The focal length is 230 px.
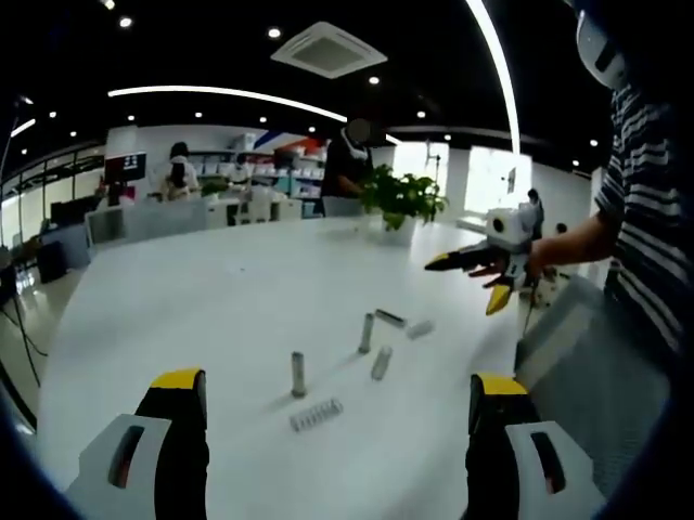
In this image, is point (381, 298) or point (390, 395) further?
point (381, 298)

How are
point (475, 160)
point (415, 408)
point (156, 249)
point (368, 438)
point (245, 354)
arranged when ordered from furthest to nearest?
point (475, 160), point (156, 249), point (245, 354), point (415, 408), point (368, 438)

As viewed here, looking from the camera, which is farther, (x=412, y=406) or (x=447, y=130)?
(x=447, y=130)

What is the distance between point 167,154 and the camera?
3075mm

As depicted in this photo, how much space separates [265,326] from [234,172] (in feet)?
15.942

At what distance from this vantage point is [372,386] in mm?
238

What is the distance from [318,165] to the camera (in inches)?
195.25

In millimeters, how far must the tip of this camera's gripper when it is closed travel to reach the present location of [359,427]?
118

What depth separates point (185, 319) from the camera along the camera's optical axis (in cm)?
31.0

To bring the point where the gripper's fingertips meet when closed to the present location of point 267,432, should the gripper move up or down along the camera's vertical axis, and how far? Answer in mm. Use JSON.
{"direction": "down", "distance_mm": 94}

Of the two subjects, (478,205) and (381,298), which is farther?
(478,205)

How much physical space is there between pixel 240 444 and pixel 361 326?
253 millimetres

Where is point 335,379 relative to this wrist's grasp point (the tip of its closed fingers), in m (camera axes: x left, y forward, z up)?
(0.012, 0.130, -0.071)

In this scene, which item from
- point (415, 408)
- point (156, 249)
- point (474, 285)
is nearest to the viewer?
point (415, 408)

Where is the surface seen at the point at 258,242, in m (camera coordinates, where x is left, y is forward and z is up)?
(0.308, 0.800, 0.097)

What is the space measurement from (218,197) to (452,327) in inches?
132.34

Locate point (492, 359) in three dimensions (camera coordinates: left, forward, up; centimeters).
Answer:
(-23.1, 27.7, -13.9)

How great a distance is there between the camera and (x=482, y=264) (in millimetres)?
339

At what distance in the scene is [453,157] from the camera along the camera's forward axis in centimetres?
419.9

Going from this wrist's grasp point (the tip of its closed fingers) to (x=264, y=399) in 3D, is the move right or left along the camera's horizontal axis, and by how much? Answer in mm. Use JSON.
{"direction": "left", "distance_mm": 86}

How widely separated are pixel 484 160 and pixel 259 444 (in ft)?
17.419

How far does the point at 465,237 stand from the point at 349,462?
1.457 metres

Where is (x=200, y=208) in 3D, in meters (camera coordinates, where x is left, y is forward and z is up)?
(0.734, 0.991, 0.310)

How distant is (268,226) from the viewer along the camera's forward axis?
42.70 inches

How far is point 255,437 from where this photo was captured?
0.518ft

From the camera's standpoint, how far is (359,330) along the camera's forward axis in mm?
345

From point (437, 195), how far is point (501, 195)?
4052mm
